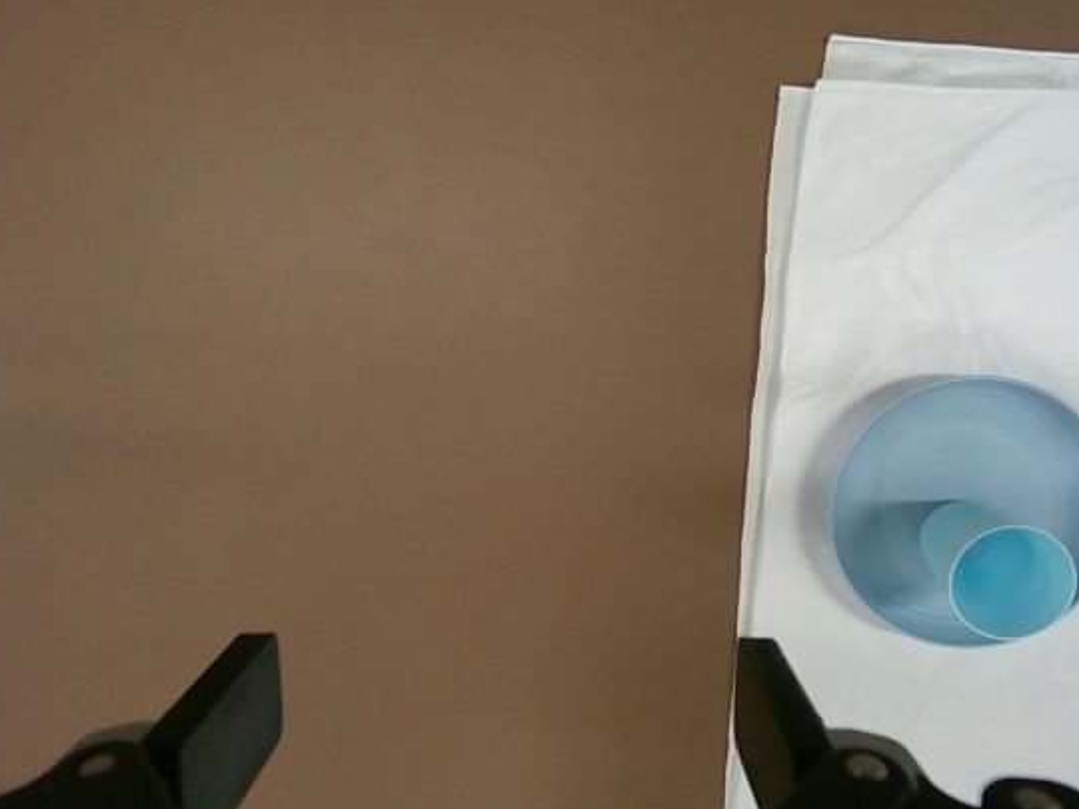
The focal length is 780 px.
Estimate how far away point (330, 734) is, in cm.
63.5
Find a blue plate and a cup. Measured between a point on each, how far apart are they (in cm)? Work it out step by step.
Blue plate: pixel (996, 442), depth ≈ 55.2 cm
Cup: pixel (1010, 576), depth ≈ 51.5 cm
Difference in the image plane ≈ 8.8 cm
Depth difference = 55.2 - 51.5 = 3.7 cm
Distance = √(difference in the image plane² + depth difference²) = √(8.8² + 3.7²) = 9.5 cm
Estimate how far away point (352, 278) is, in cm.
59.1
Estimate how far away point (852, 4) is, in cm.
53.5
